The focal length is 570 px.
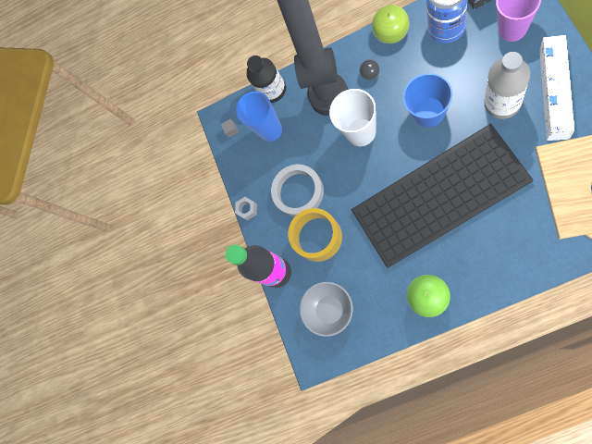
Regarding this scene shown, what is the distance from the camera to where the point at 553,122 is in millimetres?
984

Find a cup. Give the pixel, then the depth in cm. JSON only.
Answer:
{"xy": [427, 98], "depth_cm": 109.3}

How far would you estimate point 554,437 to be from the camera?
145.5cm

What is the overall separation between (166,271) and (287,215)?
2.721ft

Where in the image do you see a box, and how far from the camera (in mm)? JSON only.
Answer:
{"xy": [556, 88], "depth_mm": 995}

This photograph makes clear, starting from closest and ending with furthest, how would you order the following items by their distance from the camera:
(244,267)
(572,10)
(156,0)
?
(244,267), (572,10), (156,0)

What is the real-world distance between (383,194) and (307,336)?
0.300m

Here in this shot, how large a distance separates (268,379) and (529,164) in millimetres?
996

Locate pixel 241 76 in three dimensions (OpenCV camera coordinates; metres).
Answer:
(-0.182, -0.489, 1.908)

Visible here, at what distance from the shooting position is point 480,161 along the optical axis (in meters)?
1.030

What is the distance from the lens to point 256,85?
43.50 inches

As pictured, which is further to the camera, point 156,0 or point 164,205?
point 156,0

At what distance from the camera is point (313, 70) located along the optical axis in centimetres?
99.9

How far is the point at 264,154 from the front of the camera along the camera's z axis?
3.805 feet

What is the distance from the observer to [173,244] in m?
1.841

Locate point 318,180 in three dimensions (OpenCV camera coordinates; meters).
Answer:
(0.044, -0.079, 1.092)

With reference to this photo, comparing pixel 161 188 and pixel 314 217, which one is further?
pixel 161 188

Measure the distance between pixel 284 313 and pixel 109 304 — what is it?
3.200 feet

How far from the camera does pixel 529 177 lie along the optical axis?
3.298ft

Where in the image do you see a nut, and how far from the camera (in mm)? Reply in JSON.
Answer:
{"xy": [240, 208], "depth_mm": 1135}
